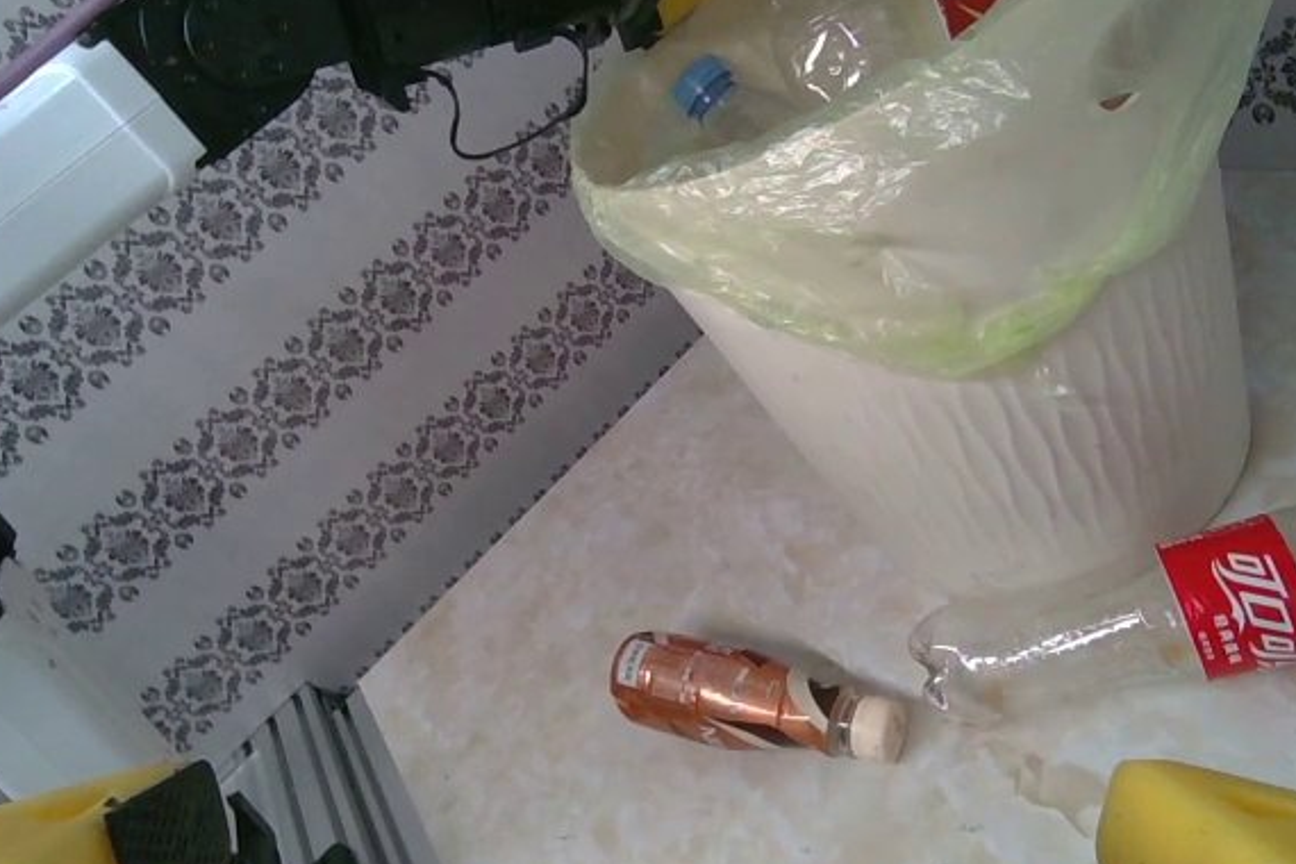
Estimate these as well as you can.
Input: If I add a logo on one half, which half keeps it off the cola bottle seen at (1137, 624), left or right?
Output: Left.
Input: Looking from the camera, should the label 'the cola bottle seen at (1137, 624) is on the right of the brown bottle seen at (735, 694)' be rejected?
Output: No.
